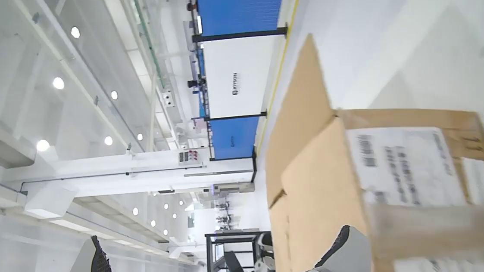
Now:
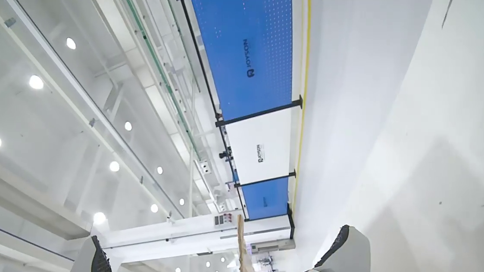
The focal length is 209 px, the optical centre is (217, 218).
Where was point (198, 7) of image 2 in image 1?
out of view
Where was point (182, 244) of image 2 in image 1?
[143, 180]
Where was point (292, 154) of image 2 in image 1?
[267, 91]
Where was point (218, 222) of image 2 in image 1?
[182, 159]
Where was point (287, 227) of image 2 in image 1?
[250, 170]
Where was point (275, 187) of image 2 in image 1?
[244, 126]
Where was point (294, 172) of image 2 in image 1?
[266, 112]
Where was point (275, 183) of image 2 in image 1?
[245, 121]
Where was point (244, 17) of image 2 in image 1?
out of view
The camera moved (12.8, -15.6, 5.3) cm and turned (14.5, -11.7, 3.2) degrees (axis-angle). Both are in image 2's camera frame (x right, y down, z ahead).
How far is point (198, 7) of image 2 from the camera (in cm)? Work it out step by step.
In image 1: out of view, so can't triangulate
Depth ~ 181.4 cm
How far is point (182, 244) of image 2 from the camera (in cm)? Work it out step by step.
In image 1: (143, 180)
Lens distortion: small
Without the rotation = (143, 180) rotated by (-14.5, 11.7, -3.2) degrees = (189, 237)
Disparity in x = 189 - 182 = 7 px, too small to triangulate
Depth ~ 462.2 cm
